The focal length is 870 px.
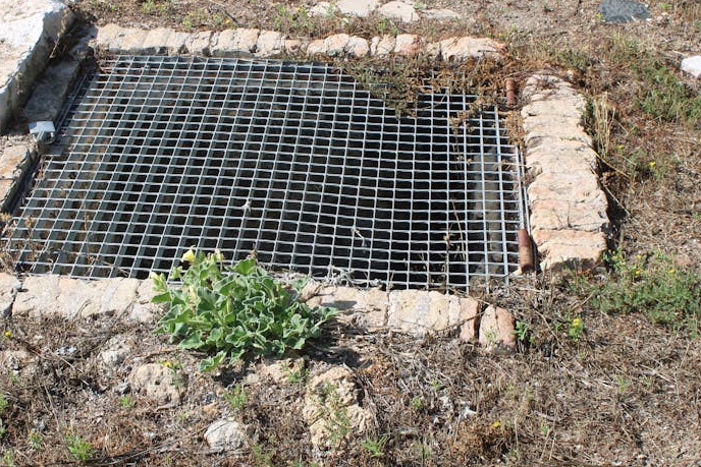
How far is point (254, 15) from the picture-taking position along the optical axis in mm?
5045

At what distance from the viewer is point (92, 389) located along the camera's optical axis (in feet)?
9.95

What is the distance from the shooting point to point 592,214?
3.66 metres

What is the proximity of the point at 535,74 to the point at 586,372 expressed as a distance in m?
1.95

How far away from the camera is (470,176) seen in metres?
4.11

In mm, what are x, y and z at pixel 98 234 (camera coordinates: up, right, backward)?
(-5, -1123, -3820)

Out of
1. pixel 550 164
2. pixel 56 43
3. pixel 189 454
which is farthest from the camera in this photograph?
pixel 56 43

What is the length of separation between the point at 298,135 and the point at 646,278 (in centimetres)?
174

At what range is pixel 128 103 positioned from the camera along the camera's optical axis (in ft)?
14.7

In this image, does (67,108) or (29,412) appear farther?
(67,108)

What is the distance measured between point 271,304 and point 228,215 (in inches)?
35.9

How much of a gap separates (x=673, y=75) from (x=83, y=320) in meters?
3.13

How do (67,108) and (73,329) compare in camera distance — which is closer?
(73,329)

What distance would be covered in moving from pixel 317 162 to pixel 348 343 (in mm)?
1226

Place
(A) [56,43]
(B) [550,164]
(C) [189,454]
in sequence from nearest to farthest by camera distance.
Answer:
(C) [189,454] < (B) [550,164] < (A) [56,43]

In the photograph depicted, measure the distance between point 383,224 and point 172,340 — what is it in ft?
3.91

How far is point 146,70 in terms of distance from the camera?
4697 mm

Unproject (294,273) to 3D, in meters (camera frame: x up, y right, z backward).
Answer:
(-0.16, -0.22, -3.44)

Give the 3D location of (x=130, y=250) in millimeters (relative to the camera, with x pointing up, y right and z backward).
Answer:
(-80, -1013, -3969)

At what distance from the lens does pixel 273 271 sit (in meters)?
3.49

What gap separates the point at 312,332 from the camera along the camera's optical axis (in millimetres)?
3032

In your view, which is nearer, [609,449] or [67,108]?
[609,449]

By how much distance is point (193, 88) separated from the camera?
4570 mm
